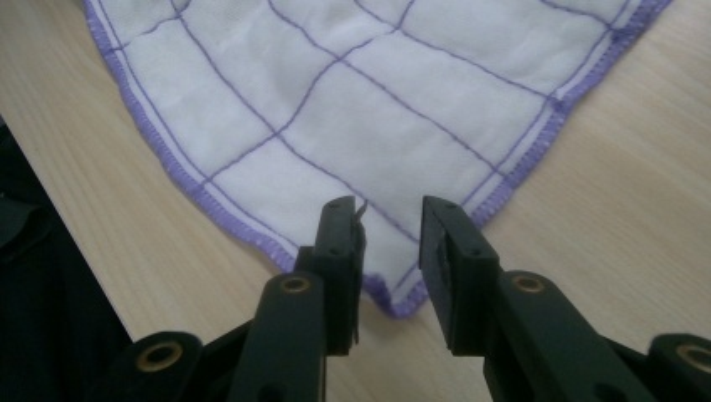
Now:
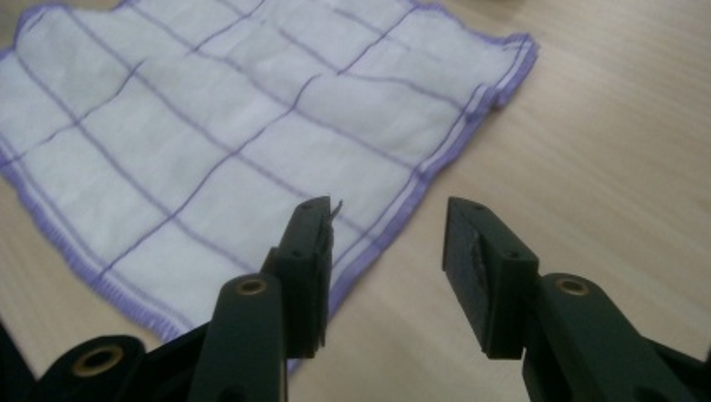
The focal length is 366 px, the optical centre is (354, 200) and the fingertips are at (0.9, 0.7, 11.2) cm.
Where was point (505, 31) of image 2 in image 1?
out of view
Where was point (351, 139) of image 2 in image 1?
[470, 64]
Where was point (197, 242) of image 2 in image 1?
[305, 162]
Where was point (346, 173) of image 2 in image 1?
[470, 99]
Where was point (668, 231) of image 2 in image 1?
out of view
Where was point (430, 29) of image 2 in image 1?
out of view
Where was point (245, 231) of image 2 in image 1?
[360, 154]
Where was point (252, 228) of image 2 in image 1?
[368, 151]
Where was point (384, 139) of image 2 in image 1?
[510, 64]
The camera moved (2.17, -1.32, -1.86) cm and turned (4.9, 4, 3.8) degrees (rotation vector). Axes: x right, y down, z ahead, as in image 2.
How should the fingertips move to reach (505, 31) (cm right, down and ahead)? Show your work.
Same point in image 1: out of view, so can't triangulate
Depth ≈ 24.0 cm
Right of the camera = (x - centre x) · depth / focal length = (505 - 354) · 24.0 / 366 = 9.9 cm
Down from the camera = (y - centre y) · depth / focal length = (31 - 200) · 24.0 / 366 = -11.1 cm
From the fingertips = (right, down, depth) - fingertips = (9.9, -11.1, 24.0) - (0.9, 0.7, 11.2) = (9.0, -11.8, 12.8) cm
Between the fingers? no
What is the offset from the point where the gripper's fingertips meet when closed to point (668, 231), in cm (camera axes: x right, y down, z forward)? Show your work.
Same point in image 1: out of view, so can't triangulate
Depth ≈ 16.9 cm
Right of the camera = (x - centre x) · depth / focal length = (668 - 354) · 16.9 / 366 = 14.5 cm
Down from the camera = (y - centre y) · depth / focal length = (231 - 200) · 16.9 / 366 = 1.4 cm
From the fingertips = (right, down, depth) - fingertips = (14.5, 1.4, 16.9) - (0.9, 0.7, 11.2) = (13.6, 0.7, 5.7) cm
Between the fingers? no
